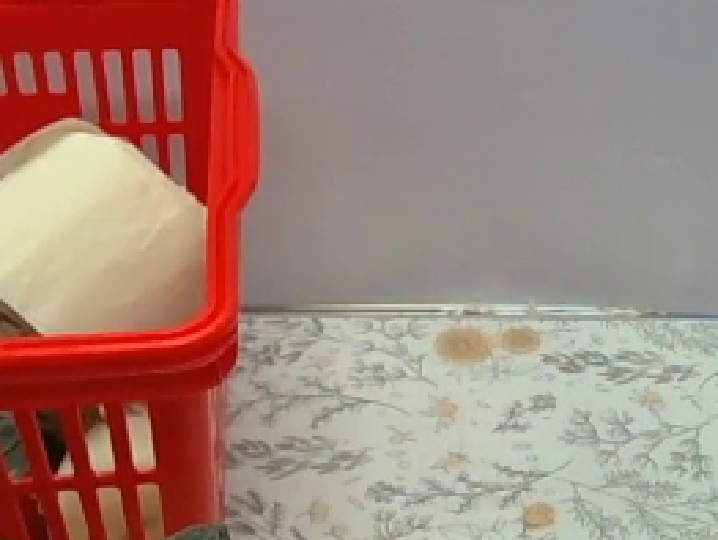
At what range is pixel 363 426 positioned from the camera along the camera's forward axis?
0.689 meters

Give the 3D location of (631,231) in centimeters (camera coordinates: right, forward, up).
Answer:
(19.5, 76.3, 2.8)

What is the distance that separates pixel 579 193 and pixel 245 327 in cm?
25.1

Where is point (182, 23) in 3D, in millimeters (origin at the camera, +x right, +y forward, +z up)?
(-93, 630, 132)

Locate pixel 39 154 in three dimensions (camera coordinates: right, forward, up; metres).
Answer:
(-0.146, 0.543, 0.051)

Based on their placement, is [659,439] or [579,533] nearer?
[579,533]

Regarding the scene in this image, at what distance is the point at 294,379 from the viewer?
72.9cm

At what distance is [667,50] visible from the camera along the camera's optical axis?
0.685m

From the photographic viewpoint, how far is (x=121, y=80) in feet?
2.129

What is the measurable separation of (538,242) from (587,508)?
22.0 centimetres

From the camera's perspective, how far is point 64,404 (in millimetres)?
388

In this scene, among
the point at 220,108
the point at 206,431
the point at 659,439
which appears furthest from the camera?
the point at 659,439

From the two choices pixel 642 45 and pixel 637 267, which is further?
pixel 637 267

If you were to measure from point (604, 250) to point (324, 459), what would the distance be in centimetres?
26.0

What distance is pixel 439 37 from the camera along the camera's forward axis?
69.1 centimetres

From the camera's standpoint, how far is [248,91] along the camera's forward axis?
1.725 ft

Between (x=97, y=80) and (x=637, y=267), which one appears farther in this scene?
(x=637, y=267)

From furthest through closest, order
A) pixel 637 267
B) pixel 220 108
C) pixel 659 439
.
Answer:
pixel 637 267 > pixel 659 439 > pixel 220 108

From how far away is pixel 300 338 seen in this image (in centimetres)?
76.4

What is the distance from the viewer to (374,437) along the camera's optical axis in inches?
26.82

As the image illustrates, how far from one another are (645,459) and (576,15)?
0.279 m

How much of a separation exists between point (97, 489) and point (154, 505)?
0.024 metres

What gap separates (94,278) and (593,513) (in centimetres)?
31.0
